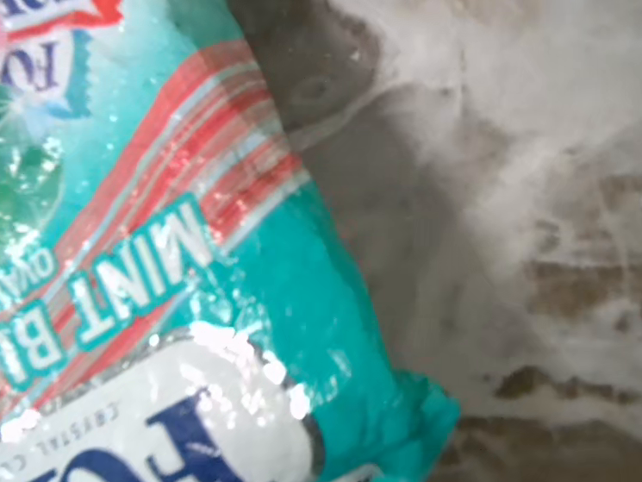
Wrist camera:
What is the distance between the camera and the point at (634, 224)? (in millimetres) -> About 99 millimetres
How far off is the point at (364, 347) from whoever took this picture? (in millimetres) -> About 84 millimetres
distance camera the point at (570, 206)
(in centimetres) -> About 10.2 centimetres
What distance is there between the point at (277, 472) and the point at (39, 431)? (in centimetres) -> About 4.0 centimetres
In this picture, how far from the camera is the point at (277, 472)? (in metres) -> About 0.086 metres
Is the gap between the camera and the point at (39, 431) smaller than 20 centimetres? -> Yes
